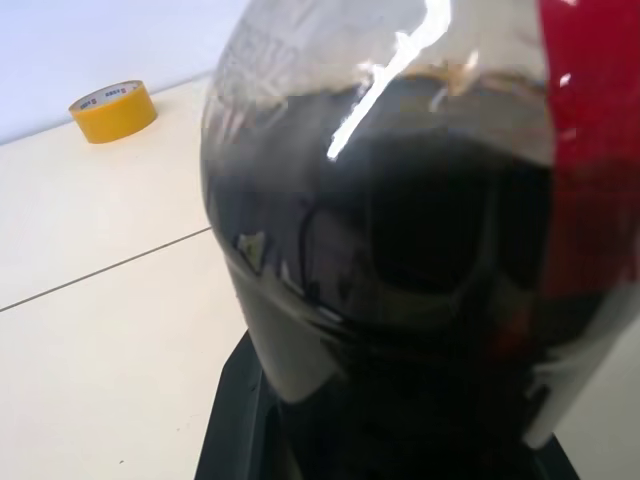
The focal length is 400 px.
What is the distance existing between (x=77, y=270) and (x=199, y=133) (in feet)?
0.535

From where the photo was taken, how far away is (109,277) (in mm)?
230

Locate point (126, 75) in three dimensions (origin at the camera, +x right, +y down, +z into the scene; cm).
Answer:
(-24.4, -21.0, 49.2)

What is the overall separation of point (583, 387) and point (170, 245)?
21.7 cm

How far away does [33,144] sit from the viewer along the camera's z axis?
452 millimetres

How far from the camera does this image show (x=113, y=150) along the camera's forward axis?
1.268 ft

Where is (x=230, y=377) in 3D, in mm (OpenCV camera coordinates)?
(-16, 25, 72)

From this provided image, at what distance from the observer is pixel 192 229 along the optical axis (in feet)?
0.812

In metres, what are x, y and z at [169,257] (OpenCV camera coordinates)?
(-0.089, 0.009, 0.231)

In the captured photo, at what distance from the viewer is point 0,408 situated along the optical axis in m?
0.173

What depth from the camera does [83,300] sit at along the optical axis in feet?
0.715

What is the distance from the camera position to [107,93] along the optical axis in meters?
0.441

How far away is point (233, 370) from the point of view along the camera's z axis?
0.073 metres

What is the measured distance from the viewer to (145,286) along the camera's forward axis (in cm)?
21.7
